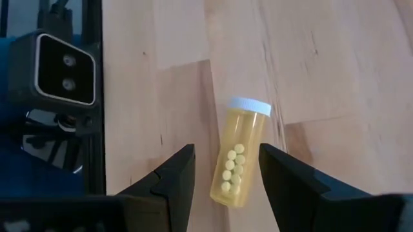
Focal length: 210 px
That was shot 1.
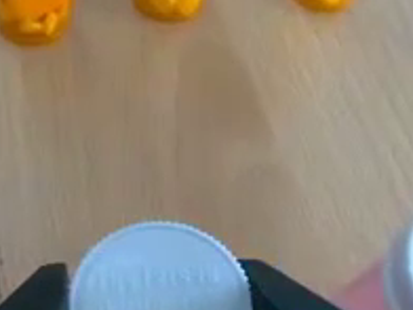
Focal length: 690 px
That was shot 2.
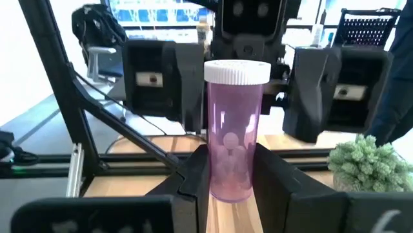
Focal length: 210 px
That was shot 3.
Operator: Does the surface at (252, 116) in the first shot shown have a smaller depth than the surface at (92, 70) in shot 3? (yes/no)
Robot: Yes.
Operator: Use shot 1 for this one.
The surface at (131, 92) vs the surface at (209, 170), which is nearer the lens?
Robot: The surface at (209, 170).
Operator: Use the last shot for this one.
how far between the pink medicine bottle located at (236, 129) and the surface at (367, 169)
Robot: Around 0.453 metres.
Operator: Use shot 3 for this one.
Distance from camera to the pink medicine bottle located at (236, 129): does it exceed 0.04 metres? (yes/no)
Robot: Yes.
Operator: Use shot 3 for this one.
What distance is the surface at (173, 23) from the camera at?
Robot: Around 3.367 metres.
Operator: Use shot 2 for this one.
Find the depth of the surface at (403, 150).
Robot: Around 0.203 metres.
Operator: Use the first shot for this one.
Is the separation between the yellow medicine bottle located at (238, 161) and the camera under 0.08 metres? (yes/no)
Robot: No.
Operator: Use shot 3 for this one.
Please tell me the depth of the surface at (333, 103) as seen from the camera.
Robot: Around 0.141 metres.
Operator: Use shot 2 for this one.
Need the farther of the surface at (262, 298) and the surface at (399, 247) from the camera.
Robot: The surface at (399, 247).
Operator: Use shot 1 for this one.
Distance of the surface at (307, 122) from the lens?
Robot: Around 0.133 metres.
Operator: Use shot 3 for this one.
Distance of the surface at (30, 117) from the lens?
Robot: Around 2.432 metres.
